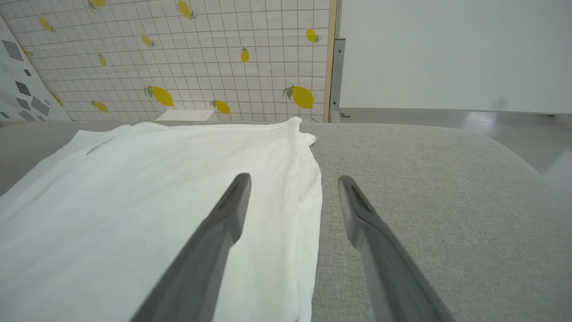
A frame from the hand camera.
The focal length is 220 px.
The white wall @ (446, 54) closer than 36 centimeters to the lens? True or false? False
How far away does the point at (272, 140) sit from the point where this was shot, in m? 0.318 meters
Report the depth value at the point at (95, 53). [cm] 84.5 centimeters
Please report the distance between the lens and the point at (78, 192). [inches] 9.9 inches
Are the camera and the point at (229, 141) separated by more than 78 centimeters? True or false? False
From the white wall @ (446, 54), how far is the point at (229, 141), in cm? 95.2 centimeters
